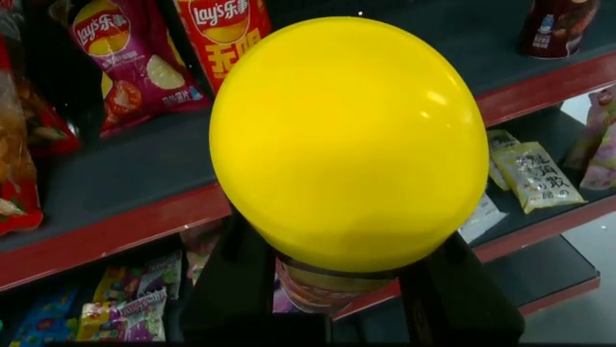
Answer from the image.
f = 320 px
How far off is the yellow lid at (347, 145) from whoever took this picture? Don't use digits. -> seven centimetres
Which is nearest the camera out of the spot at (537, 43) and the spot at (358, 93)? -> the spot at (358, 93)
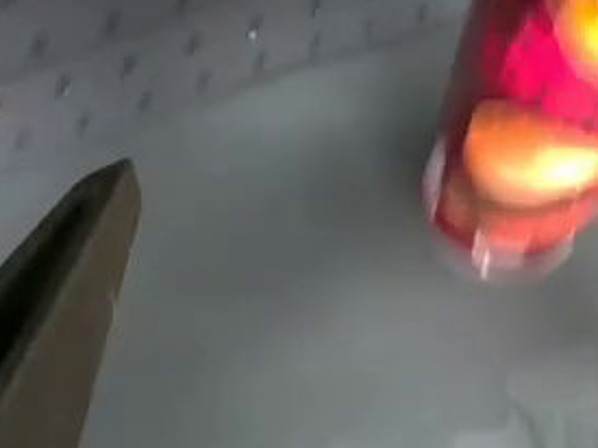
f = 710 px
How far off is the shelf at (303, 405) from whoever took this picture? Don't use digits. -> twenty-six centimetres
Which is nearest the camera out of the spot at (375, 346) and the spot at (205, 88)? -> the spot at (375, 346)
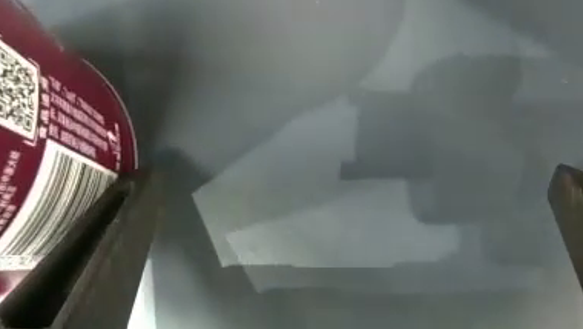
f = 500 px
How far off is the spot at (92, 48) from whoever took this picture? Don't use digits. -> fifteen centimetres
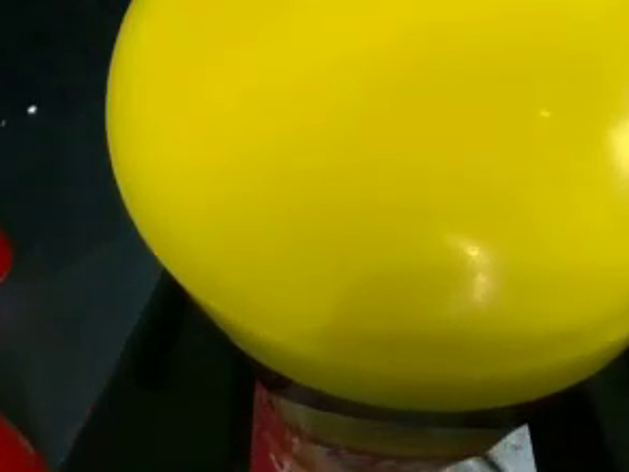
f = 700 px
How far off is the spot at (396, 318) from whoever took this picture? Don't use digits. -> seven centimetres
